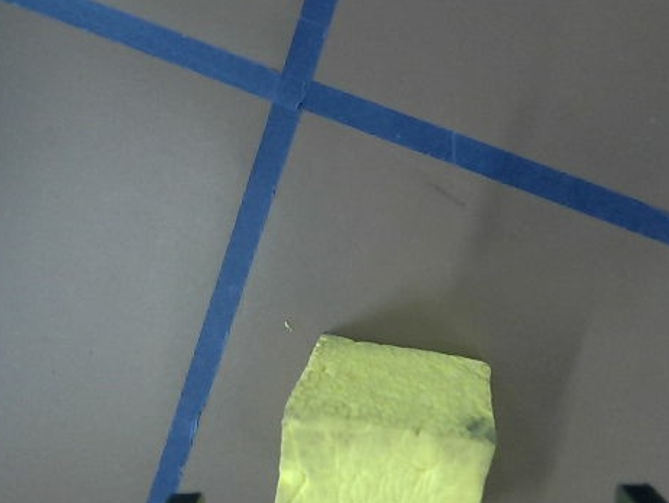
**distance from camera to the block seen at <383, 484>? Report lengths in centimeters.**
18

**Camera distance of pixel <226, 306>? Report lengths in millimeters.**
240

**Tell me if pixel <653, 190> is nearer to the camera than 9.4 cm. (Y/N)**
N

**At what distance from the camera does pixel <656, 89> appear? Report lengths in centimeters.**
20

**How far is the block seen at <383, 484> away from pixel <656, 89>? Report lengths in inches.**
6

